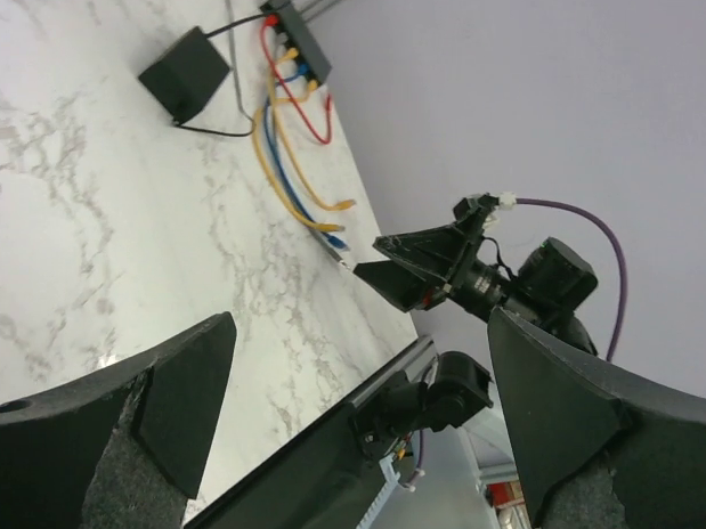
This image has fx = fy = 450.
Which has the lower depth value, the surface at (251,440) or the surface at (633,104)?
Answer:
the surface at (251,440)
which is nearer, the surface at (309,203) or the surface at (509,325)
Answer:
the surface at (509,325)
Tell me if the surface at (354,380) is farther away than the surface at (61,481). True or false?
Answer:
true
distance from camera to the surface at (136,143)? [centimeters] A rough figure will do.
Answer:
41 centimeters
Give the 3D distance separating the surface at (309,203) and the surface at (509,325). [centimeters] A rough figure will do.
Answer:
55 centimeters
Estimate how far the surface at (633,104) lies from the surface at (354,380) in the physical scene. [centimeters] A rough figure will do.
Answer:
64 centimeters
